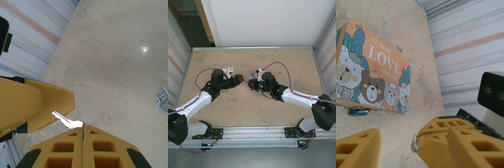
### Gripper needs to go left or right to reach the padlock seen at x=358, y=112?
Left.

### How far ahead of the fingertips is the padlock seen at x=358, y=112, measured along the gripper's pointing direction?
Roughly 13.0 cm.

